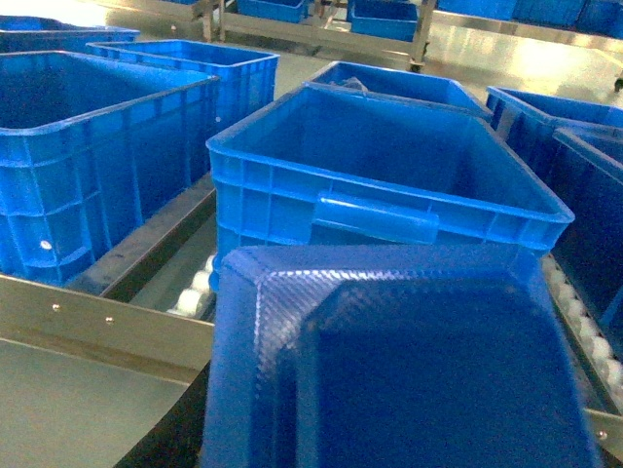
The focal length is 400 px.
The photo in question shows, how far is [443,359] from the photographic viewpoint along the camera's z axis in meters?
0.06

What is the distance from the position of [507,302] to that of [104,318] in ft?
1.33

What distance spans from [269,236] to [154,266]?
17.5 centimetres

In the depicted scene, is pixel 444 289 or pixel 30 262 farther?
pixel 30 262

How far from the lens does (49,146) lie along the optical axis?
0.34 meters

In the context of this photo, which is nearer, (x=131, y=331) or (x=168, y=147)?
(x=131, y=331)

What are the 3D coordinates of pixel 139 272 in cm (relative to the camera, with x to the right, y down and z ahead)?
(-19.9, 3.2, 43.3)

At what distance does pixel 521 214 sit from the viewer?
313 millimetres

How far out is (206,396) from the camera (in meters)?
0.08

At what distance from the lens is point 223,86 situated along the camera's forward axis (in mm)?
793

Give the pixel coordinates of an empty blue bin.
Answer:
(389, 185)

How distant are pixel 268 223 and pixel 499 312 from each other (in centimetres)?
30.7

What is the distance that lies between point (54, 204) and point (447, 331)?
402mm

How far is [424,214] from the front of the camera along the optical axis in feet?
1.06

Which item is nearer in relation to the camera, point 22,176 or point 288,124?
point 22,176

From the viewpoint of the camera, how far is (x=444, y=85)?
41.63 inches

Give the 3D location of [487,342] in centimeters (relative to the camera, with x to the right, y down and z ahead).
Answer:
(2.7, 1.6, 6.2)

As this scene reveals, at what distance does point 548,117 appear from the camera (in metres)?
0.69
